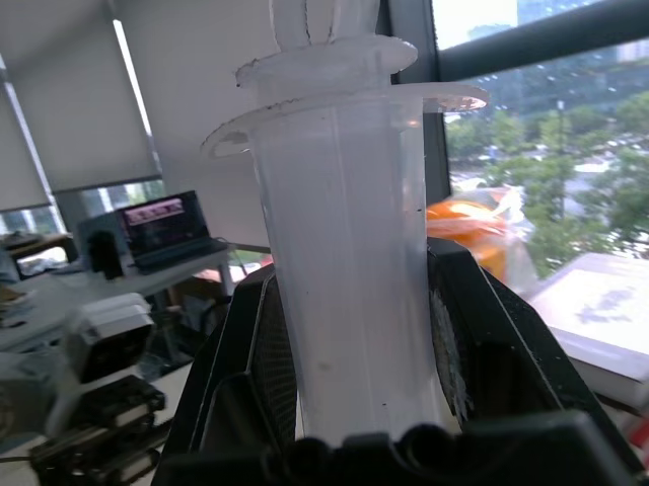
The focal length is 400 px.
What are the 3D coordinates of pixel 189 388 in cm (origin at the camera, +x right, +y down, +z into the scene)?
(-2.1, 2.3, 6.4)

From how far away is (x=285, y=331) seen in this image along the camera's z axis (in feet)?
0.299

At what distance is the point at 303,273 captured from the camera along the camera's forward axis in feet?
0.270

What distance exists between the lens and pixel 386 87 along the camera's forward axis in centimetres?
7.0

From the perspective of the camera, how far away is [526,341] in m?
0.062

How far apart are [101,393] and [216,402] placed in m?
0.232

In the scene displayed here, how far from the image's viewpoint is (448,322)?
0.074 m

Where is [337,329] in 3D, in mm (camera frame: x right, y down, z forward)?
(4, 18, 83)

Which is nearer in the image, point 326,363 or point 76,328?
point 326,363

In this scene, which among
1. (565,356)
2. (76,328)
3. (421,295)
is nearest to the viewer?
(565,356)

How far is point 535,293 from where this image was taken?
1.709ft

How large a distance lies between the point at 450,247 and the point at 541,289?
1.723 ft

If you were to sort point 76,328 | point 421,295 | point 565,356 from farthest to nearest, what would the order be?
point 76,328
point 421,295
point 565,356

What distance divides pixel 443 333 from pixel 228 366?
0.137 ft

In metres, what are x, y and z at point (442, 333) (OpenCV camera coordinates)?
(0.025, 0.018, 0.080)

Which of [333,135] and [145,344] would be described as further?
[145,344]

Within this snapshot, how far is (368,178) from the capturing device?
0.244 feet

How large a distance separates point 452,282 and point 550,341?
0.018 metres

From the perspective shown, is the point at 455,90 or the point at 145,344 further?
the point at 145,344

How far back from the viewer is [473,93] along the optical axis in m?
0.079

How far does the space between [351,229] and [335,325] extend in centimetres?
2.1

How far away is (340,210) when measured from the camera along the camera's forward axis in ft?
0.249

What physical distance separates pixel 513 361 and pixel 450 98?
0.050 m
